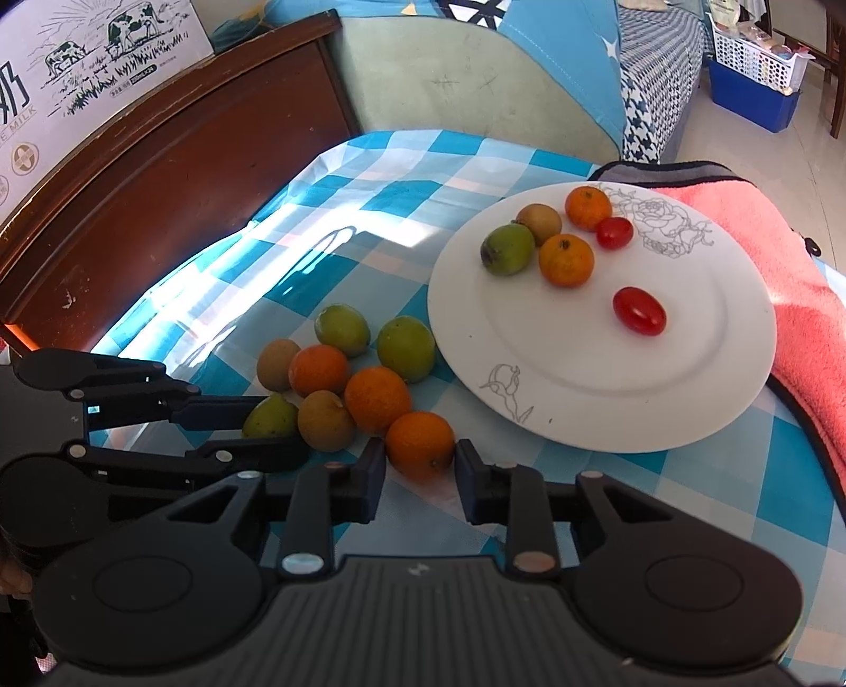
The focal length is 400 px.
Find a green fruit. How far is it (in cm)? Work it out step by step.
Position in the image: (403, 342)
Edges: (381, 329), (433, 365)
Span in the image = sqrt((433 - 381)**2 + (365 - 329)**2) = 63 px
Real span ~ 3.1 cm
Depth = focal length * real span / span in the image = 400 * 3.1 / 63 = 19.7 cm
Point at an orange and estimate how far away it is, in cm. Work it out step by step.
Position in the image: (421, 439)
Edges: (401, 416), (439, 473)
Span in the image = sqrt((439 - 401)**2 + (473 - 416)**2) = 69 px
Real span ~ 2.8 cm
Depth = focal length * real span / span in the image = 400 * 2.8 / 69 = 16.2 cm
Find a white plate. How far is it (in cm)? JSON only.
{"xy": [550, 356], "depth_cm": 18.6}
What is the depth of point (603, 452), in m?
0.156
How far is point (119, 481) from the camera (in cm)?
10.8
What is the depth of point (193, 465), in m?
0.129
